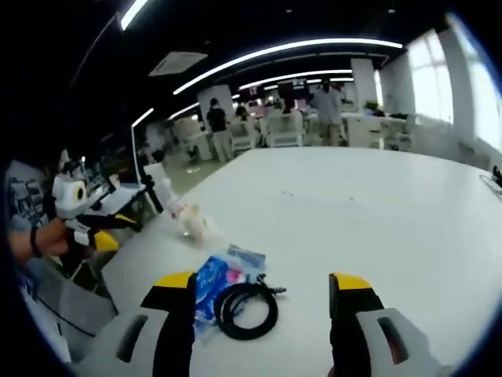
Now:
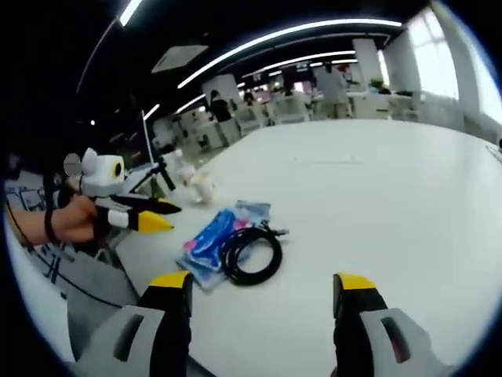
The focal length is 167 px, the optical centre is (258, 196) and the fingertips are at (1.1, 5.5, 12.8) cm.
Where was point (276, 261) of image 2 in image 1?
[272, 318]
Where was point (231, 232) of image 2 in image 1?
[224, 287]
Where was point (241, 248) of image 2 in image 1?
[236, 304]
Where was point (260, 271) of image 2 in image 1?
[255, 327]
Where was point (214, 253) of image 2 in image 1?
[208, 305]
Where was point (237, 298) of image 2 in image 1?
[233, 350]
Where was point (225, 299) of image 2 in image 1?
[221, 351]
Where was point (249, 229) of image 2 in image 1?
[243, 285]
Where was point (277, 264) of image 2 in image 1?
[273, 322]
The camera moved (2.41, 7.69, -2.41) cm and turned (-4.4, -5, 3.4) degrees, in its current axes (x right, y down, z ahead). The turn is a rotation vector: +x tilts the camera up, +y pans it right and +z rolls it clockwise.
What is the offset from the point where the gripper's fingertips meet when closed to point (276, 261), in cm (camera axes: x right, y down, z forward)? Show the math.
Match in image 1: (272, 318)
Lens distortion: too large to triangulate
Estimated depth ≈ 25.2 cm
Right of the camera ≈ 2.9 cm
Down from the camera ≈ 10.4 cm
From the fingertips = (right, down, depth) - fingertips = (2.9, 10.4, 25.2) - (1.1, 5.5, 12.8) = (1.8, 4.9, 12.4) cm
Would closing now pinch that exact spot? no
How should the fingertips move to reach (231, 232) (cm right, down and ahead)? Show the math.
Match in image 1: (224, 287)
Lens distortion: too large to triangulate
Estimated depth ≈ 31.4 cm
Right of the camera ≈ -5.2 cm
Down from the camera ≈ 7.0 cm
From the fingertips = (right, down, depth) - fingertips = (-5.2, 7.0, 31.4) - (1.1, 5.5, 12.8) = (-6.3, 1.5, 18.6) cm
Would closing now pinch that exact spot? no
